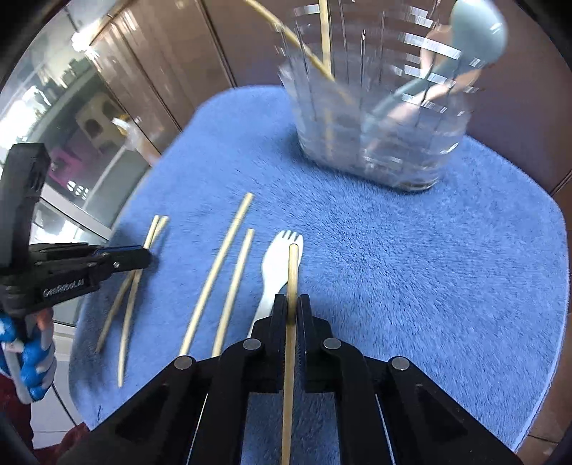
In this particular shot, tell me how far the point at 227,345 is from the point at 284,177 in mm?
151

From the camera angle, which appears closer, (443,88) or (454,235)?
(443,88)

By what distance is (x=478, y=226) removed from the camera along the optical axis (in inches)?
5.72

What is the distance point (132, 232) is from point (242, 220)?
0.147 metres

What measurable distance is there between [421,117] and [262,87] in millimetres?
258

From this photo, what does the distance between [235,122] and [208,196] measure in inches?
4.40

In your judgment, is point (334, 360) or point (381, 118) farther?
point (381, 118)

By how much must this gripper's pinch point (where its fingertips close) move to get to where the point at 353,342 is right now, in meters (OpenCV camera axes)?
(0.041, 0.032, 0.007)

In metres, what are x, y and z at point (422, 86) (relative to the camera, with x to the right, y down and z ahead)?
(0.074, -0.089, 0.084)

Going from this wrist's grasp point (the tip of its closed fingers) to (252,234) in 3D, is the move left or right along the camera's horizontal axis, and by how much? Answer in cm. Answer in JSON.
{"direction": "left", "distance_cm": 3.3}

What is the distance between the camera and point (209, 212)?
19.6 cm

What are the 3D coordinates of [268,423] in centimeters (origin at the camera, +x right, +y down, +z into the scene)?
(-1.7, 13.3, 12.2)

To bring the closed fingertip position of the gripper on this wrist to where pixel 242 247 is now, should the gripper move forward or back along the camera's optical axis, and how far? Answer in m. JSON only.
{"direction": "forward", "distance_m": 0.045}

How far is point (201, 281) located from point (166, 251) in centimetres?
5.4

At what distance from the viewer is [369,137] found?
135 millimetres

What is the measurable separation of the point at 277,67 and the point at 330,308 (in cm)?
30.9

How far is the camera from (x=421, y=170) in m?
0.135

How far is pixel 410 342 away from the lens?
12.8cm

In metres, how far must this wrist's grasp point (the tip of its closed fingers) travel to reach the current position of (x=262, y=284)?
0.041

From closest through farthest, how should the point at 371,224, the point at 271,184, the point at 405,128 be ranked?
the point at 405,128 < the point at 371,224 < the point at 271,184

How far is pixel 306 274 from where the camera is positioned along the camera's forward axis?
0.160 metres

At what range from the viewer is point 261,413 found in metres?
0.126

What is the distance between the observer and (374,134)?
130 mm

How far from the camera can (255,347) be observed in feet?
0.242

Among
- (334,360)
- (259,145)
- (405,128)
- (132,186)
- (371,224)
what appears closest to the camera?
(334,360)

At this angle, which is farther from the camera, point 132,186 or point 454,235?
point 132,186

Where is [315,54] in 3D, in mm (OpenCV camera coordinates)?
(15, -118, 99)
